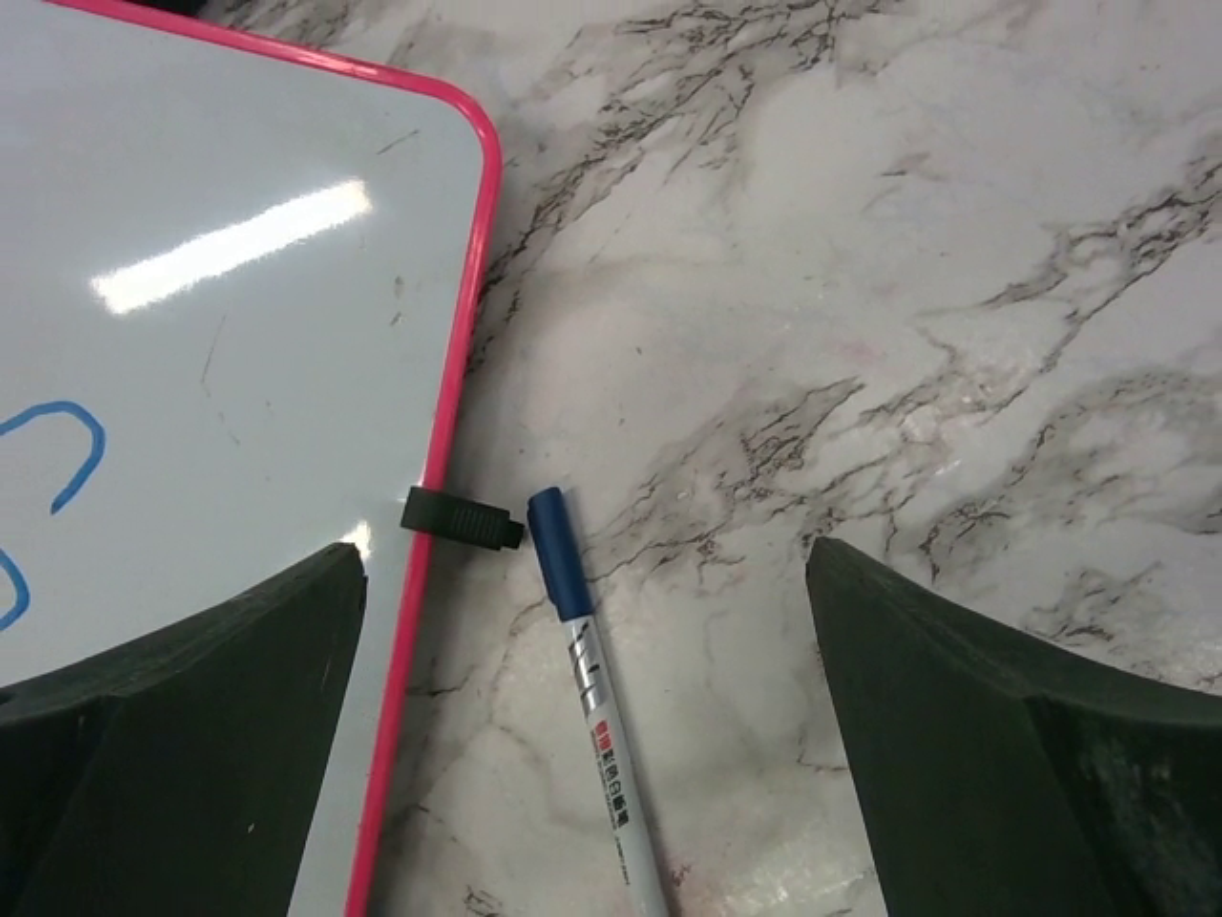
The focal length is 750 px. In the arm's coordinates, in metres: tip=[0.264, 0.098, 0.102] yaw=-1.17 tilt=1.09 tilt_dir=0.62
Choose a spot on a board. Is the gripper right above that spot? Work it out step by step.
Board: pixel (249, 220)
Going straight down, the gripper lands at: (706, 573)
Error right in the picture ≈ -0.119 m
Error up in the picture ≈ 0.106 m
Picture right, in the arm's axes = (cos(yaw), sin(yaw)) = (cos(-1.17), sin(-1.17)) = (0.390, -0.921)
Picture up, in the arm's axes = (-sin(yaw), cos(yaw)) = (0.921, 0.390)
Move = error right * picture right + error up * picture up = -0.119 * (0.390, -0.921) + 0.106 * (0.921, 0.390) = (0.051, 0.151) m
Goal = tip + move = (0.264, 0.098) + (0.051, 0.151) = (0.315, 0.249) m
Length of the move = sqrt(0.051^2 + 0.151^2) = 0.159 m
Lined up (within 0.02 m)? 0.159 >= 0.02, so no
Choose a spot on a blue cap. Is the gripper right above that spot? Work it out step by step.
Blue cap: pixel (548, 524)
Going straight down, the gripper lands at: (706, 573)
Error right in the picture ≈ -0.048 m
Error up in the picture ≈ 0.016 m
Picture right, in the arm's axes = (cos(yaw), sin(yaw)) = (cos(-1.17), sin(-1.17)) = (0.390, -0.921)
Picture up, in the arm's axes = (-sin(yaw), cos(yaw)) = (0.921, 0.390)
Move = error right * picture right + error up * picture up = -0.048 * (0.390, -0.921) + 0.016 * (0.921, 0.390) = (-0.004, 0.050) m
Goal = tip + move = (0.264, 0.098) + (-0.004, 0.050) = (0.260, 0.148) m
Length of the move = sqrt((-0.004)^2 + 0.050^2) = 0.050 m
Lined up (within 0.02 m)? 0.050 >= 0.02, so no
